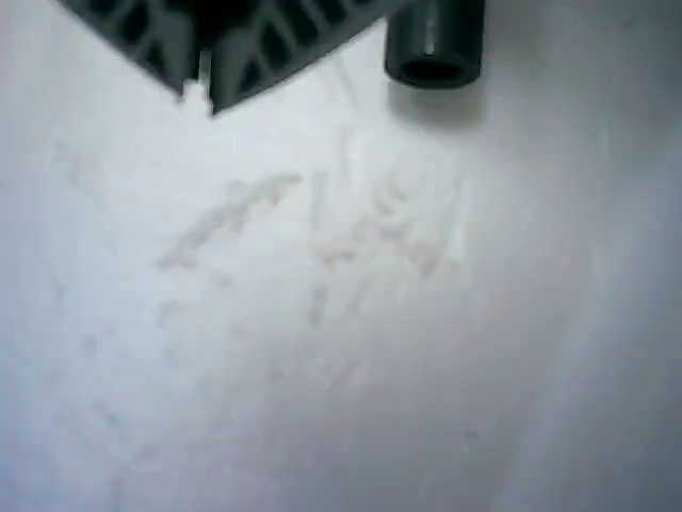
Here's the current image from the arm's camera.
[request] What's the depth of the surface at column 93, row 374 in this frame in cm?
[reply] 18.3 cm
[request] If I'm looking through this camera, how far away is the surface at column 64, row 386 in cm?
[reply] 18.2 cm
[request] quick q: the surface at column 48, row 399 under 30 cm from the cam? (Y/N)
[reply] Y
